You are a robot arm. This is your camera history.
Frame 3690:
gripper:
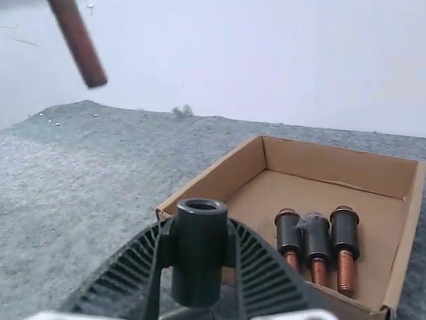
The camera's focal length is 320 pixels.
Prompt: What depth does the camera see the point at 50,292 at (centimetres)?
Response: Around 22.1 centimeters.

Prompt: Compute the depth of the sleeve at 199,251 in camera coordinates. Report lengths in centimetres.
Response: Around 10.9 centimeters.

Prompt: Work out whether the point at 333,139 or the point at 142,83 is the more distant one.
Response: The point at 142,83.

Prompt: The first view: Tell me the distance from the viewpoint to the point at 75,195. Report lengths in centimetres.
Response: Around 33.5 centimeters.

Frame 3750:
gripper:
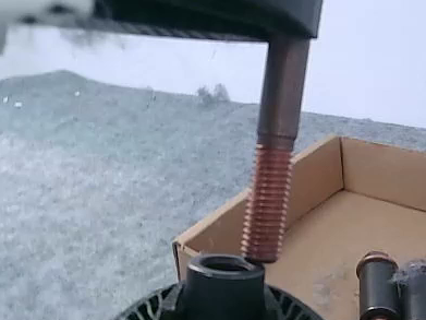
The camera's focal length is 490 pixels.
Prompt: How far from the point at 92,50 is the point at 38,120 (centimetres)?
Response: Around 13.2 centimeters.

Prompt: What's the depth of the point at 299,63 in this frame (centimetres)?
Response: Around 11.1 centimeters.

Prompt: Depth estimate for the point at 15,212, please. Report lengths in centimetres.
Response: Around 34.6 centimeters.

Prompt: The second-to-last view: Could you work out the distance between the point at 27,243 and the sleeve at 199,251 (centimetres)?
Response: Around 22.7 centimeters.

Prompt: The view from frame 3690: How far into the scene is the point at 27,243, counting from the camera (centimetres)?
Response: Around 27.3 centimeters.

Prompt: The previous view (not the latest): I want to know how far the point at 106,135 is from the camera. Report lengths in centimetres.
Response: Around 48.7 centimeters.

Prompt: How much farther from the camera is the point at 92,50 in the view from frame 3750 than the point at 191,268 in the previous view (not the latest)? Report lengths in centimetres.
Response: 50.5 centimeters.

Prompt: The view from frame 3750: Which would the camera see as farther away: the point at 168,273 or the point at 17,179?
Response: The point at 17,179.

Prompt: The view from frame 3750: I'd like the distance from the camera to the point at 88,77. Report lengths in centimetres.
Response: Around 64.2 centimeters.

